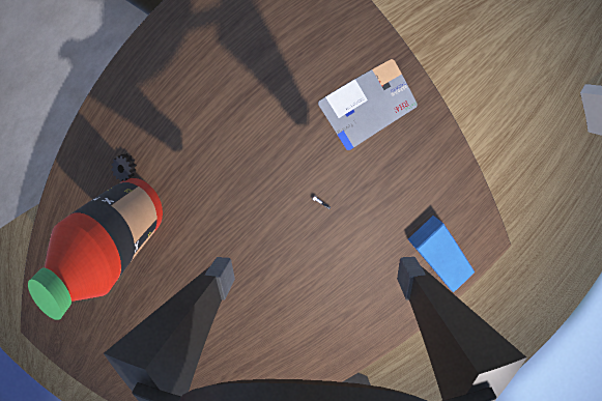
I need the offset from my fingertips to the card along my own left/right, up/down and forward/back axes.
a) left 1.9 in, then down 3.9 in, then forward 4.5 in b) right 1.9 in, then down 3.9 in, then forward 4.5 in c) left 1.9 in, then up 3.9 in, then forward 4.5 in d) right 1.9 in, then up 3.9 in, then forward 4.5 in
d
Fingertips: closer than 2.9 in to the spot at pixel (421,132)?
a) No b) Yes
a
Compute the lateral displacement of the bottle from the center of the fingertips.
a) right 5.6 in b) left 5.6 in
b
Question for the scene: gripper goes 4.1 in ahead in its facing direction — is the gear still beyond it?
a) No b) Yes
a
